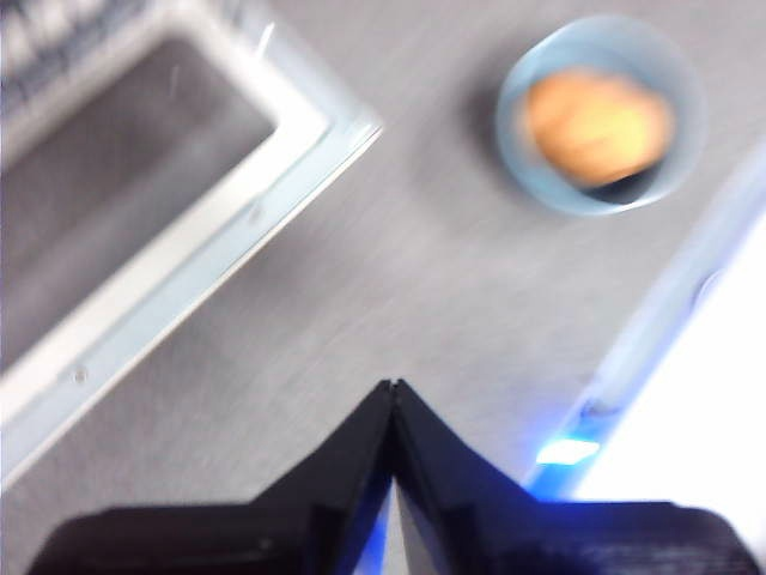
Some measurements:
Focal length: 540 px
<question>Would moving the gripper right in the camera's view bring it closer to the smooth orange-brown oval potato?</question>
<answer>yes</answer>
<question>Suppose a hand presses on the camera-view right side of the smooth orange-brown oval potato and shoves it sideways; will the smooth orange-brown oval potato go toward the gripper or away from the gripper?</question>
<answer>toward the gripper</answer>
